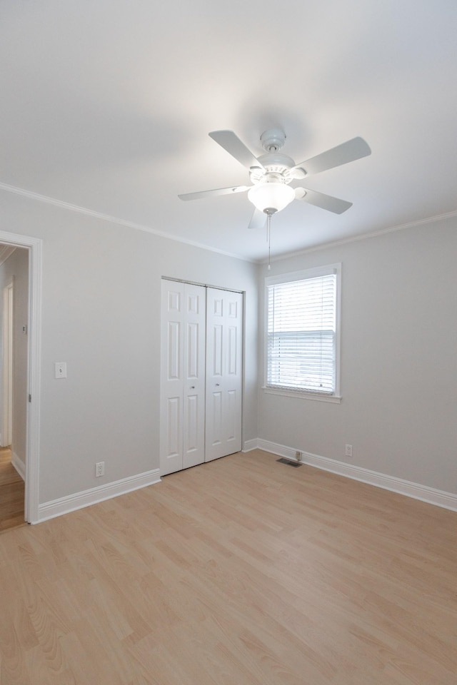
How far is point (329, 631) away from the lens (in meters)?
1.62

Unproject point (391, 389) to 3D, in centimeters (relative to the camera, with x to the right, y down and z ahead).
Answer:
(160, 46, 321)

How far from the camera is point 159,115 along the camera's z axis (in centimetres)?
166

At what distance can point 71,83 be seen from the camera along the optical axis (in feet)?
4.81

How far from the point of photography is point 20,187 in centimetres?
243

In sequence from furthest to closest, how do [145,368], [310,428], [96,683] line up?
1. [310,428]
2. [145,368]
3. [96,683]

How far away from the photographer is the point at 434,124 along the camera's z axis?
5.58 feet

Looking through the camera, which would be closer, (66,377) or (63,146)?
(63,146)

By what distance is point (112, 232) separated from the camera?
3020 mm

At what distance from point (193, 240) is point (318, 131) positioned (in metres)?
2.05

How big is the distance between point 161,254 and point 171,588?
2801mm

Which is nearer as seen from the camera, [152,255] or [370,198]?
[370,198]

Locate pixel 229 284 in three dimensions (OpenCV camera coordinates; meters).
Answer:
(0.01, -0.73, 4.12)

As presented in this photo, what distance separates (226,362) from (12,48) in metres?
3.26

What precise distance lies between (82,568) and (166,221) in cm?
277

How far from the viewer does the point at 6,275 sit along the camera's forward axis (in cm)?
415

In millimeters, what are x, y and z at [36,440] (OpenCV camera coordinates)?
(-1504, 770, 2568)

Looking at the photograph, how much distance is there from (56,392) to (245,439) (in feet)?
8.17

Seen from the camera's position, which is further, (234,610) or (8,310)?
(8,310)

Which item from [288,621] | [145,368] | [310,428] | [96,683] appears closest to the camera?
[96,683]

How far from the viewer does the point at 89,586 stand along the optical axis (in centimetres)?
190

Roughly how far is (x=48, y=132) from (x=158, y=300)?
5.73ft

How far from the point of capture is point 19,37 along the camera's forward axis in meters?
1.26
